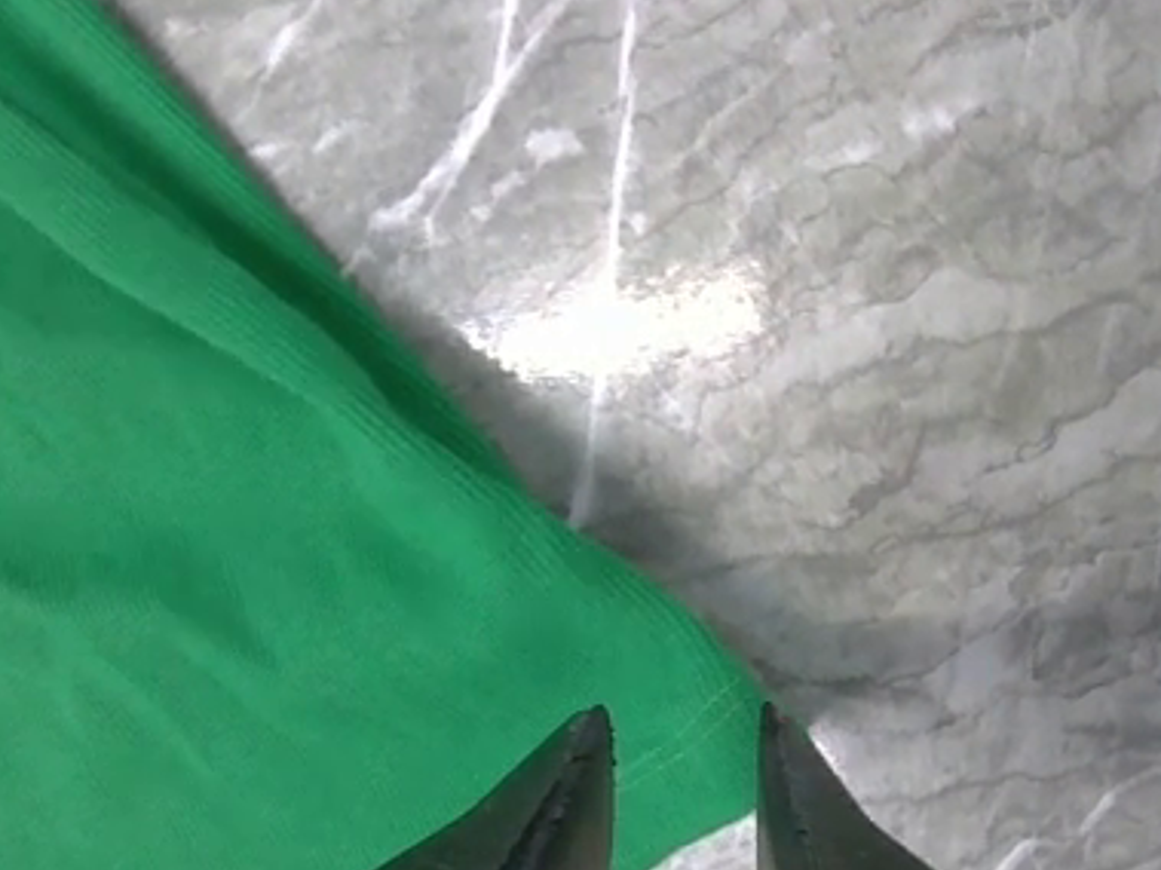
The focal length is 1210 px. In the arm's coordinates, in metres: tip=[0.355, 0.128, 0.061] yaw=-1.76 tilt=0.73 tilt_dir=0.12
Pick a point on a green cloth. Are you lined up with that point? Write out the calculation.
Green cloth: pixel (142, 608)
Going straight down, the gripper lands at: (774, 652)
Gap right in the image ≈ -0.111 m
Gap up in the image ≈ 0.004 m
Image right, in the arm's axes = (cos(yaw), sin(yaw)) = (cos(-1.76), sin(-1.76)) = (-0.188, -0.982)
Image up, in the arm's axes = (-sin(yaw), cos(yaw)) = (0.982, -0.188)
Move = gap right × image right + gap up × image up = -0.111 × (-0.188, -0.982) + 0.004 × (0.982, -0.188) = (0.025, 0.108) m
New position = tip + move = (0.355, 0.128) + (0.025, 0.108) = (0.380, 0.236) m
Length of the move = √(0.025² + 0.108²) = 0.111 m
Lined up (within 0.02 m)? 0.111 ≥ 0.02, so no
